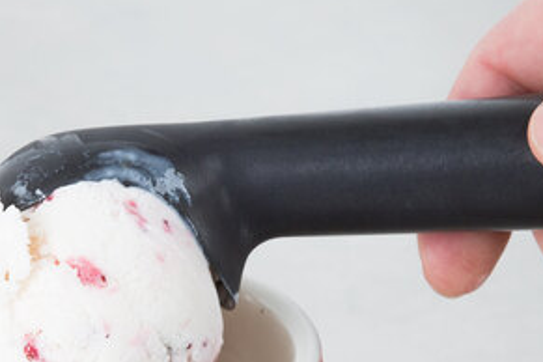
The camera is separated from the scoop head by 21.0 inches.
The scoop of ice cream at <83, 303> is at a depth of 20.5 inches.
